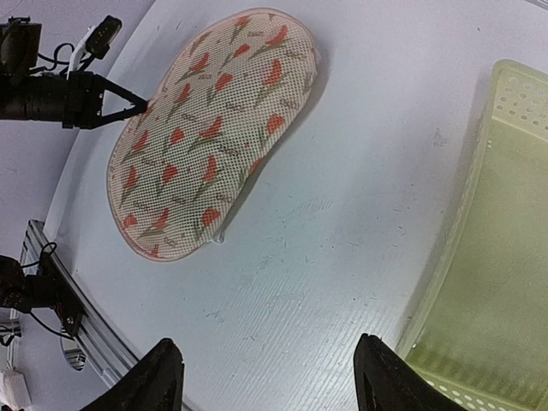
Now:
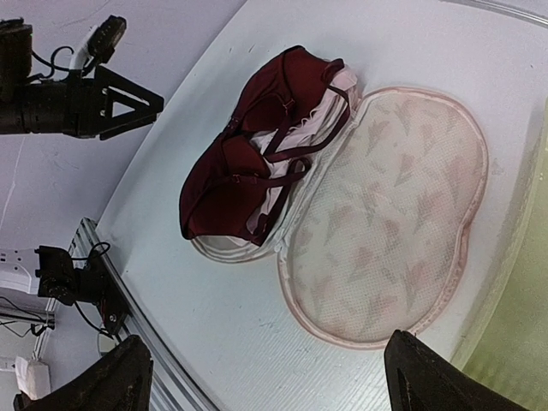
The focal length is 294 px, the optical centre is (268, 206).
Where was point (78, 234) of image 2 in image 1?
[28, 236]
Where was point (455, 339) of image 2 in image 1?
[401, 320]
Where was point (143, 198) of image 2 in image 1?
[83, 193]
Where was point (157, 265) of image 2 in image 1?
[103, 262]
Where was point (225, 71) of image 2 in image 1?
[154, 51]
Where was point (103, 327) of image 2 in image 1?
[63, 330]
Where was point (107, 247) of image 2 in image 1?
[54, 246]
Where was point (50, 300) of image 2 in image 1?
[11, 309]
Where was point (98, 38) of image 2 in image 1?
moved
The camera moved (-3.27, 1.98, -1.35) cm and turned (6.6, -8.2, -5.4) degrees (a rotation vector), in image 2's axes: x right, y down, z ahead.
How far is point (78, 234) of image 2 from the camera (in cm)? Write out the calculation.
Match in image 1: (28, 236)
Lens distortion: too large to triangulate
Depth ≈ 59.8 cm
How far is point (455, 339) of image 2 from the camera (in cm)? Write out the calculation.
Match in image 1: (401, 320)
Lens distortion: too large to triangulate
Depth ≈ 22.5 cm
